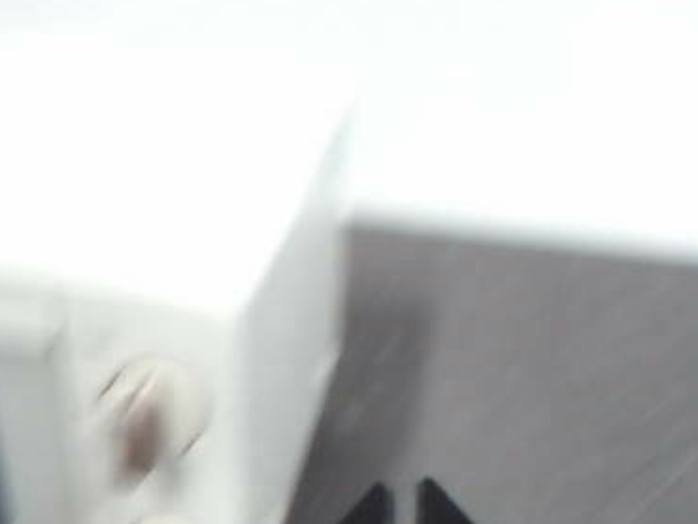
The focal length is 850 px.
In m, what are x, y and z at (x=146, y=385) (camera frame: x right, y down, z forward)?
(-0.069, 0.042, 0.293)

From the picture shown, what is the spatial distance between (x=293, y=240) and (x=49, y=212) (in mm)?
91

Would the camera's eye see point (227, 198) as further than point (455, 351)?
No

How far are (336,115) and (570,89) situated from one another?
0.334 meters

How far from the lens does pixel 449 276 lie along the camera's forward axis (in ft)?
2.267

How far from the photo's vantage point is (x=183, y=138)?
1.243 feet

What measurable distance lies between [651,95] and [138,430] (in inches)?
21.29

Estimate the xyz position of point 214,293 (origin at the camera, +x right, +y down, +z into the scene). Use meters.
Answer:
(-0.044, 0.010, 0.282)

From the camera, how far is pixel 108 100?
16.08 inches

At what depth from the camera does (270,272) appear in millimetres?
314

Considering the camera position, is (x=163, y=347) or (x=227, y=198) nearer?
(x=163, y=347)

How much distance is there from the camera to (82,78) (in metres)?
0.430

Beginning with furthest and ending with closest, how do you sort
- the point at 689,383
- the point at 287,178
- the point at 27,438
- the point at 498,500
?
the point at 689,383, the point at 498,500, the point at 287,178, the point at 27,438

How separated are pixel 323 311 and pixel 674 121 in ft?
1.280

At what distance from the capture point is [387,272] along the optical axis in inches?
27.10

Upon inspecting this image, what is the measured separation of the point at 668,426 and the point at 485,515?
0.504 feet

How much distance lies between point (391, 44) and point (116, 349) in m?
0.463

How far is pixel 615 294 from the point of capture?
2.227 ft

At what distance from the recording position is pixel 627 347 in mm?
615

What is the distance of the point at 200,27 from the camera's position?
27.97 inches

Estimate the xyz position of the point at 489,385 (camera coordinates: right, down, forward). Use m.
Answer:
(0.095, 0.084, 0.569)

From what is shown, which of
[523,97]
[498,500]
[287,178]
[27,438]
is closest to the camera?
[27,438]

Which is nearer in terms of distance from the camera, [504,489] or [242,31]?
[504,489]
